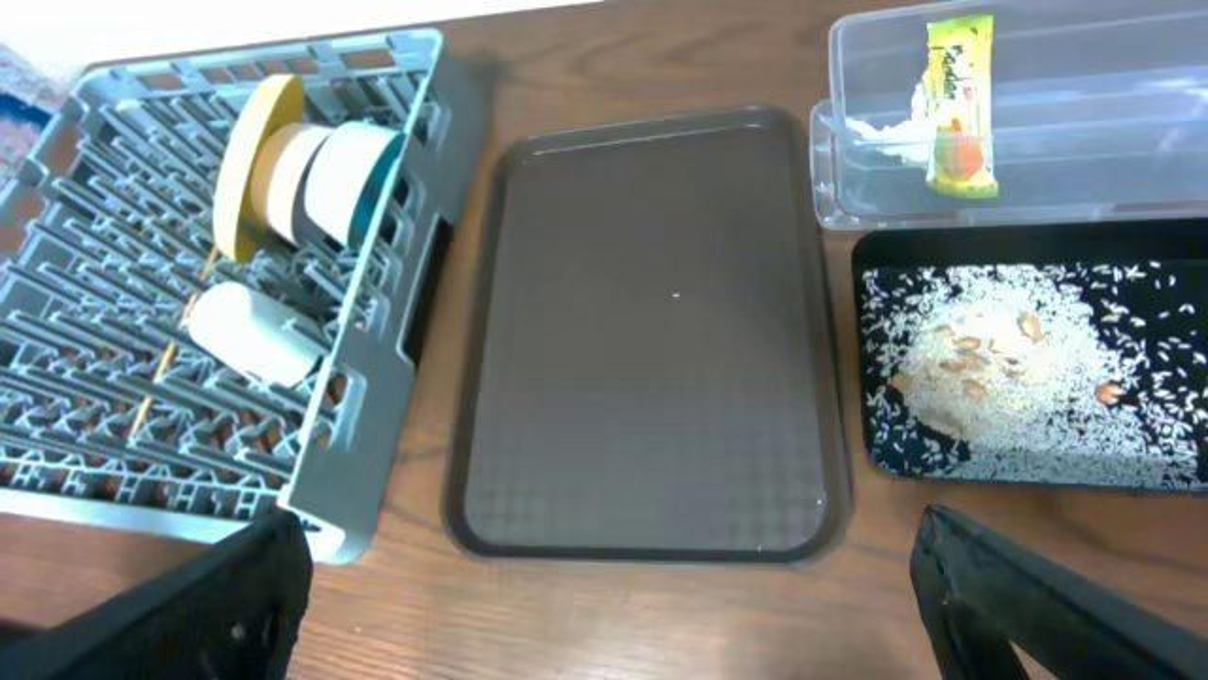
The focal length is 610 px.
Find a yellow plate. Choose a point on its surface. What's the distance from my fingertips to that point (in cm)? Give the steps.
Where the fingertips would meet: at (596, 562), depth ~ 9.5 cm
Yellow plate: at (274, 104), depth ~ 52.4 cm
Forward = object depth - fingertip depth = 52.4 - 9.5 = 42.9 cm
Right of the fingertips ~ -27.9 cm
Down from the fingertips ~ -23.5 cm
Total distance = sqrt(forward**2 + right**2 + down**2) = sqrt(42.9**2 + (-27.9)**2 + (-23.5)**2) = 56.3 cm
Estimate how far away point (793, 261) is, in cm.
50.7
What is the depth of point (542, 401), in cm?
50.9
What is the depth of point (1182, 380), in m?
0.40
